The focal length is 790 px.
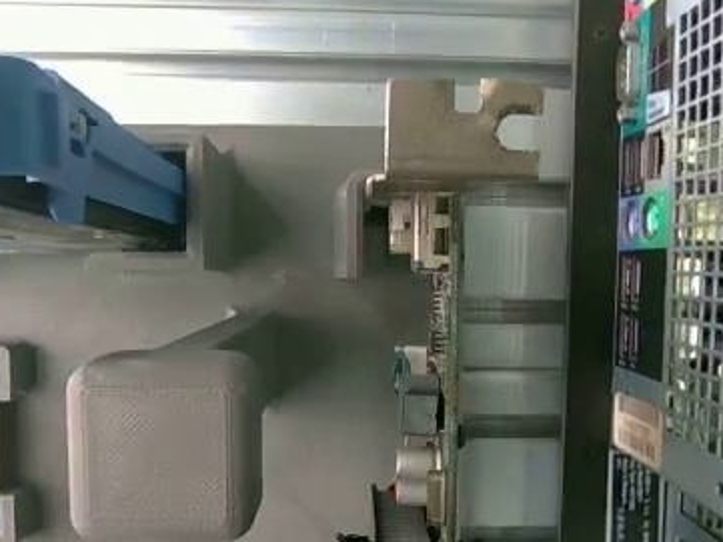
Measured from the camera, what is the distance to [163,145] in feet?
0.71

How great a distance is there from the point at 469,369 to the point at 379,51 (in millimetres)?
111

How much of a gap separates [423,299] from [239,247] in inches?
2.48

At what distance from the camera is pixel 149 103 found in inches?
10.48

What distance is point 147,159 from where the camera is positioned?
18.3cm

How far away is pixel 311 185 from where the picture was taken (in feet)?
0.86

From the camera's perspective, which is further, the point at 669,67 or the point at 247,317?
the point at 247,317

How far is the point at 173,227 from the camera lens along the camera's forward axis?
0.22 metres

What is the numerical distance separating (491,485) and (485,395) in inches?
1.25

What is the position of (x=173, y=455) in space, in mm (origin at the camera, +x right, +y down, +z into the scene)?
(-29, 28, 120)

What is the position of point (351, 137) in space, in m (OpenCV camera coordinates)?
(-0.003, -0.044, 0.263)

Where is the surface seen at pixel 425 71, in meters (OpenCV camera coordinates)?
(0.021, -0.066, 0.267)

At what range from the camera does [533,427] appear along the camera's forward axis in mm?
268

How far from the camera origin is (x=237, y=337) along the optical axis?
0.20 metres

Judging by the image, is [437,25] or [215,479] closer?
[215,479]

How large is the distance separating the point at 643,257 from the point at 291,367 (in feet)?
0.38

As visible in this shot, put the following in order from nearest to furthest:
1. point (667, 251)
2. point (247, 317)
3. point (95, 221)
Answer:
point (95, 221)
point (667, 251)
point (247, 317)

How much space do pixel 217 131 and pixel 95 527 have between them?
165mm

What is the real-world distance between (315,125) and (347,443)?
0.350 ft

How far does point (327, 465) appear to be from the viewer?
26.2cm

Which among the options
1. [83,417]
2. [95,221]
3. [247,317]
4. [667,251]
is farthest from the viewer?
[247,317]

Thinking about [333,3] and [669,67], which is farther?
[333,3]

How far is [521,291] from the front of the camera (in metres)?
0.27
